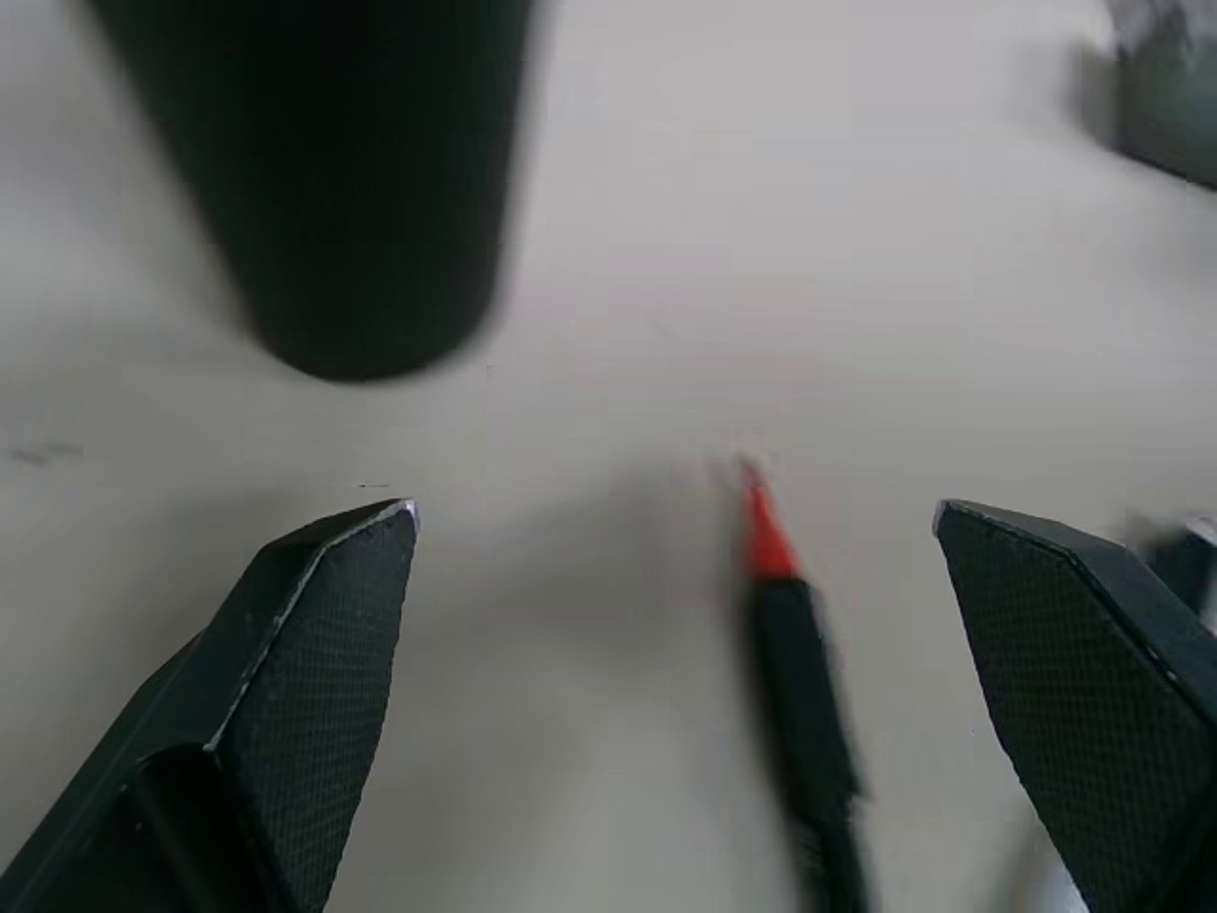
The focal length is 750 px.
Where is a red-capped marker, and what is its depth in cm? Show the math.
Position in the image: (797, 664)
Edge pixels: (758, 697), (834, 680)
Size in pixels = √((834 - 758)² + (697 - 680)²) = 78 px
Physical size ≈ 1.4 cm
Distance from the camera = focal length · physical size / size in pixels = 750 · 1.4 / 78 = 13.5 cm
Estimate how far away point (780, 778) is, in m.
0.14
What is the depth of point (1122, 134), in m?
0.25
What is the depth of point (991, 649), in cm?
8.8
